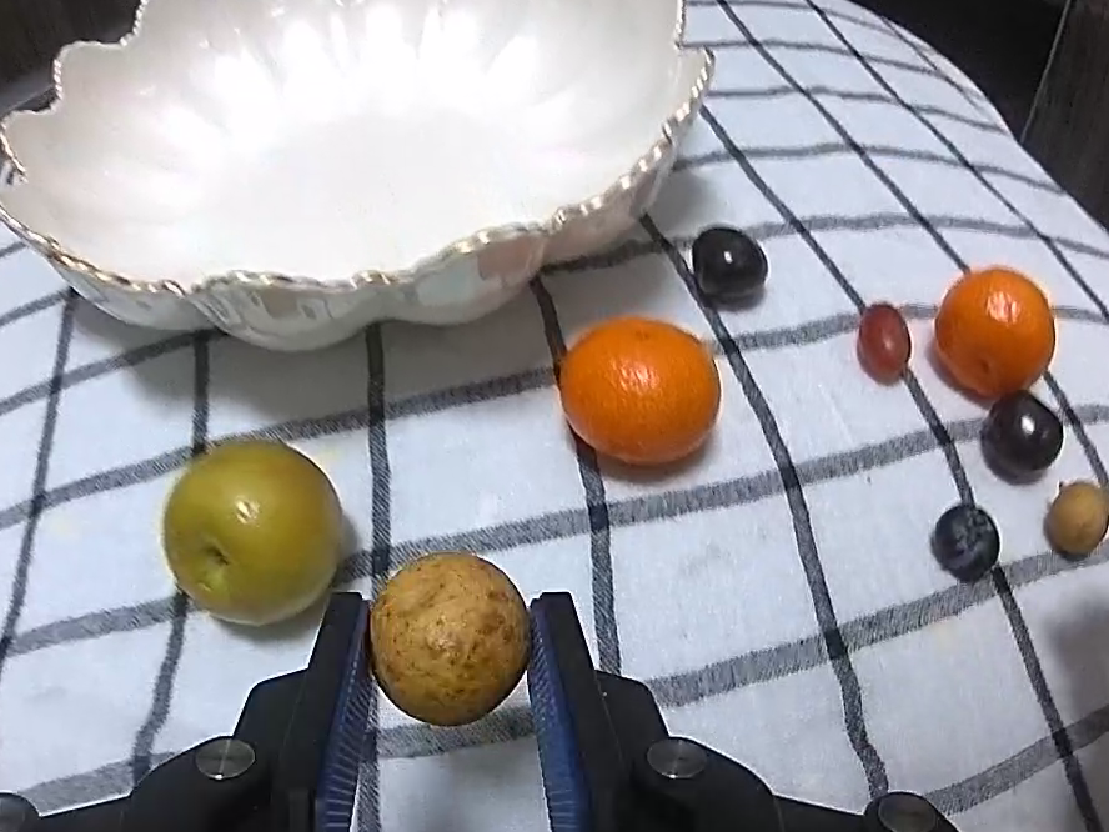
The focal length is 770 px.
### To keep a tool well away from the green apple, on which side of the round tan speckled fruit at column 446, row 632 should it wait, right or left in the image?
right

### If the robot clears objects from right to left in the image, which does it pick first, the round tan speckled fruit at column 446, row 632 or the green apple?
the round tan speckled fruit

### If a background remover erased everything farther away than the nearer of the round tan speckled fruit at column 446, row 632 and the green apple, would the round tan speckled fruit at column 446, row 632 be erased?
no

